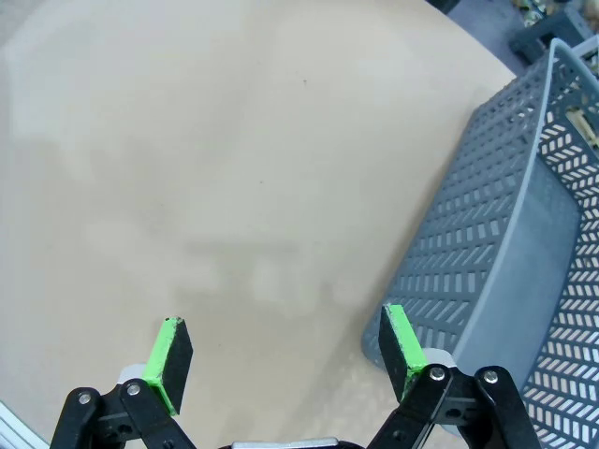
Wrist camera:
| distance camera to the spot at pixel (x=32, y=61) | 22.5 centimeters |
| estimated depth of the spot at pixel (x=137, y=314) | 22.7 centimeters |
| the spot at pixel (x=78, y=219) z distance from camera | 22.5 centimeters |
